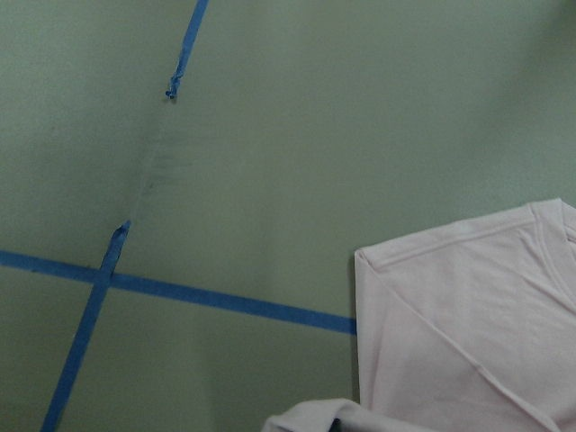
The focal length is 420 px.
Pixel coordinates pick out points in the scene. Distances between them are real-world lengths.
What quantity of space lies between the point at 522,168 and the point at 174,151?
26.5cm

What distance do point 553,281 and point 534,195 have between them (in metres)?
0.065

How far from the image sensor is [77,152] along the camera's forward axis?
12.56 inches

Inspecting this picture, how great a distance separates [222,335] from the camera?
0.268 m

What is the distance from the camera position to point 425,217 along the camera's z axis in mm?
300

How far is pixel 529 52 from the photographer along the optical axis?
0.360 meters

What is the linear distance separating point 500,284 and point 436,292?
0.044 metres

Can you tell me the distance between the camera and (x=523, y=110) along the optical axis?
1.107 ft

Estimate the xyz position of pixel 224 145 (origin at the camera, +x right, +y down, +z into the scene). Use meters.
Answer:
(-0.049, -0.056, 0.322)

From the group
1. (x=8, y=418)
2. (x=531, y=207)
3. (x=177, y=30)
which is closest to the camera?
(x=8, y=418)

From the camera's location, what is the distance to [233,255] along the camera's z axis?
0.288 meters

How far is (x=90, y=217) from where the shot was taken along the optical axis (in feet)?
0.980

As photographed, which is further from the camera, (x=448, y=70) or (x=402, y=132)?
(x=448, y=70)

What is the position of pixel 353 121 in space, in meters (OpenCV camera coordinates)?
(0.051, -0.077, 0.331)

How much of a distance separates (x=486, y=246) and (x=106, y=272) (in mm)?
262

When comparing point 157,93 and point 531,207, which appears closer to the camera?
point 531,207

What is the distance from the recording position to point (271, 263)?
28.6cm

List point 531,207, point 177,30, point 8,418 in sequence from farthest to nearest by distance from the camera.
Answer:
point 177,30
point 531,207
point 8,418

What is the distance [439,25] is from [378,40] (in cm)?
5.9

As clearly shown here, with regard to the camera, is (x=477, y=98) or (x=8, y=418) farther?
(x=477, y=98)

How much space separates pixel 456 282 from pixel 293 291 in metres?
0.109

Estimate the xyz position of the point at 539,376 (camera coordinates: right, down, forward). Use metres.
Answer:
(0.155, 0.098, 0.258)

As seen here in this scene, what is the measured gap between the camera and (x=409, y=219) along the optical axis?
0.983 feet
